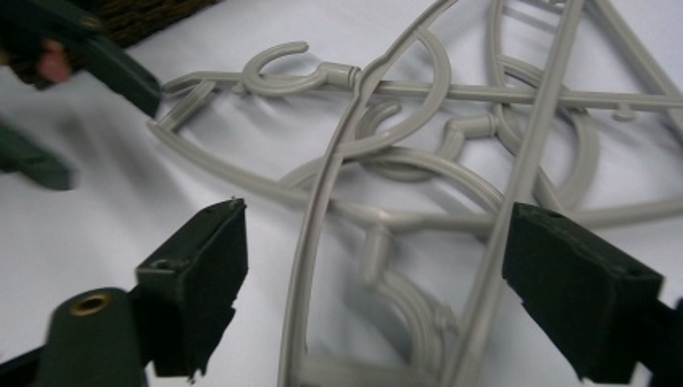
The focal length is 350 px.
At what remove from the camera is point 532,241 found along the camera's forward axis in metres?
0.09

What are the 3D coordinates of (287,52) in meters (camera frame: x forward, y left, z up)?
(0.263, 0.040, 0.106)

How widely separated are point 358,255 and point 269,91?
13.0 cm

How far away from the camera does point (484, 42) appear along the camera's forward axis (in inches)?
10.19

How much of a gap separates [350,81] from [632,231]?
6.93 inches

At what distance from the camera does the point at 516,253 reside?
9.1 centimetres

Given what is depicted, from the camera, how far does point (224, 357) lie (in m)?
0.16

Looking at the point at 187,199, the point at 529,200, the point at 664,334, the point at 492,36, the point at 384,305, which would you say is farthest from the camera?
the point at 492,36

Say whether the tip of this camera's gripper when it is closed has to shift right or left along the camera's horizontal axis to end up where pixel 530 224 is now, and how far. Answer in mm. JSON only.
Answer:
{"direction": "right", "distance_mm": 37}

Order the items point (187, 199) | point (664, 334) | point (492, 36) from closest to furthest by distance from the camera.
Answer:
point (664, 334) → point (187, 199) → point (492, 36)

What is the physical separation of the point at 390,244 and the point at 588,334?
4.46 inches

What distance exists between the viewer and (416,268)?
0.17 m

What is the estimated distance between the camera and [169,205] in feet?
0.67

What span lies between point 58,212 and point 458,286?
0.763ft

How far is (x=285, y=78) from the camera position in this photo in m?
0.24

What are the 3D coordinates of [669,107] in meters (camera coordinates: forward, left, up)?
(0.186, -0.175, 0.046)

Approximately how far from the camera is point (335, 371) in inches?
5.83

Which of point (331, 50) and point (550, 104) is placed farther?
point (331, 50)

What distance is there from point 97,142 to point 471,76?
0.851 feet

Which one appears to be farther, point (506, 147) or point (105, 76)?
point (506, 147)

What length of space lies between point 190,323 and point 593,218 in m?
0.19

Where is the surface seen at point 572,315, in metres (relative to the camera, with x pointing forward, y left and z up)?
(0.073, -0.048, -0.025)

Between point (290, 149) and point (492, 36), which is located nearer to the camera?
point (290, 149)

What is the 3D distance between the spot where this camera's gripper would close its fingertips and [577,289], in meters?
0.06

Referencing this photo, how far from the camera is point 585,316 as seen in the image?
6.9 cm

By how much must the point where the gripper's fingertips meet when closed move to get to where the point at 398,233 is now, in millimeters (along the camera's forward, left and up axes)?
(71, -21, -14)

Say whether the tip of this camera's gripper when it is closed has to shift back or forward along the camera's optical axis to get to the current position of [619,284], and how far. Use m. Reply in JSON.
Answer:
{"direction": "back", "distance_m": 0.050}
